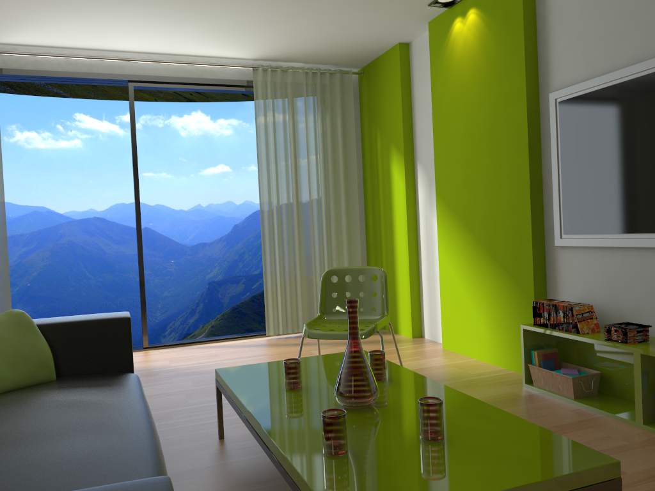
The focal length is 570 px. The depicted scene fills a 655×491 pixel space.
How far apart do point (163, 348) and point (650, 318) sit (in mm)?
3924

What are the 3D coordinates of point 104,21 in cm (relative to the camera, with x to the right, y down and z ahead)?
(-165, -166, 421)

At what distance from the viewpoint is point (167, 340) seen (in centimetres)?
1120

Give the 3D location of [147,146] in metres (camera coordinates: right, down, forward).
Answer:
(-3.50, -1.92, 11.04)

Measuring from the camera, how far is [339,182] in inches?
223

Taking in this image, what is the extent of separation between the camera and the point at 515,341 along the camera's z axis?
148 inches

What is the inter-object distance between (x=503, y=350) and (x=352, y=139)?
8.84ft

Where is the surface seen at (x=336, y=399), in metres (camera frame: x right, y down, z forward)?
(0.03, 0.57, 2.09)

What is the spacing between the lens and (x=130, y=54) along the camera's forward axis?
4989 mm

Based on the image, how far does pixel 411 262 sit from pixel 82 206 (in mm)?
7706

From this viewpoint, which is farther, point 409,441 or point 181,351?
point 181,351

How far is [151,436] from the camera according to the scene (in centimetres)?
192

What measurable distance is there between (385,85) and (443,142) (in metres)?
1.16

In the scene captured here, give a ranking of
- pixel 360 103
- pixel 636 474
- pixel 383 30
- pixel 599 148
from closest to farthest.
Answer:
pixel 636 474 → pixel 599 148 → pixel 383 30 → pixel 360 103

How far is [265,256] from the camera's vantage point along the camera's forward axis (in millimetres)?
5419

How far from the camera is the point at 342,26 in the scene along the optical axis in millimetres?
4554

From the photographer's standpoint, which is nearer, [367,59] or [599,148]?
[599,148]

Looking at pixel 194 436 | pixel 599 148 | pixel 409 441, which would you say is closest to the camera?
pixel 409 441

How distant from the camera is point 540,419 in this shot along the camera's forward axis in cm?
286

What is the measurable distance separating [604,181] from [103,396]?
2.74 m

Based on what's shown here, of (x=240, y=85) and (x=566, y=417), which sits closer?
(x=566, y=417)

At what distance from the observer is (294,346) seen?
500cm

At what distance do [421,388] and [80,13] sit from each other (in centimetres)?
354
